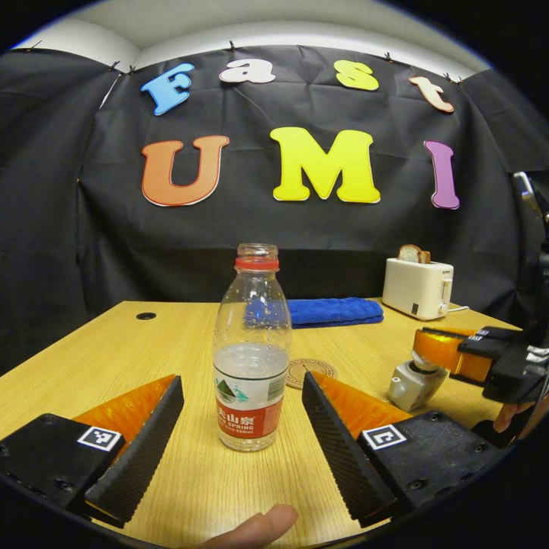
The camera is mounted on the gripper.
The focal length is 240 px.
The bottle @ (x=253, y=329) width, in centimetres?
Somewhere near 5.0 cm.
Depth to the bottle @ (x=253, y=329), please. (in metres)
It's 0.146 m away.
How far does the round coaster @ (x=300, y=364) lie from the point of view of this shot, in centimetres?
Estimated at 34.2 cm.
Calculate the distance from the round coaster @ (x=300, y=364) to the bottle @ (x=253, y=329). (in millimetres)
Somewhere around 238 mm.
